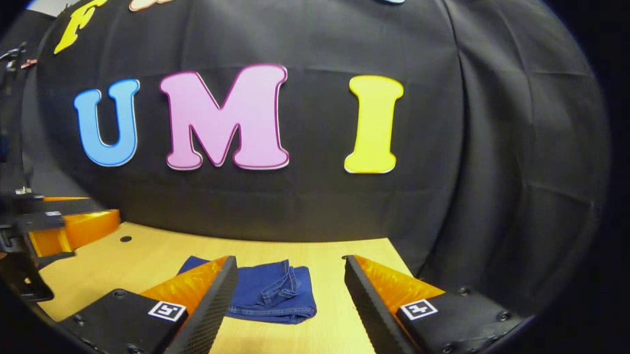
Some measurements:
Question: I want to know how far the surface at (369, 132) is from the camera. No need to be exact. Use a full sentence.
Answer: The range from the camera to the surface at (369, 132) is 59 cm.

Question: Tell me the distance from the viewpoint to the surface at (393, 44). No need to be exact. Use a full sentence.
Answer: In camera coordinates, the surface at (393, 44) has a depth of 50 cm.

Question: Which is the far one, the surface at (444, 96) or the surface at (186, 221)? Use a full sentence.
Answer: Of the surface at (444, 96) and the surface at (186, 221), the one farther from the camera is the surface at (186, 221).

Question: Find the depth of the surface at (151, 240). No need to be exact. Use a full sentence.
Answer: From where the picture was taken, the surface at (151, 240) is about 62 cm away.

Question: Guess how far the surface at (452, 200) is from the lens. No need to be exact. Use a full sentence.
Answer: The surface at (452, 200) appears at a camera distance of 72 cm.

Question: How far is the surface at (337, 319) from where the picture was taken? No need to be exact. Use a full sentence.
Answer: From the lens, the surface at (337, 319) is about 40 cm away.

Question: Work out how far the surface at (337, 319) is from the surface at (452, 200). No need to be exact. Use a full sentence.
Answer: A string stretched from the surface at (337, 319) to the surface at (452, 200) would measure 63 cm.

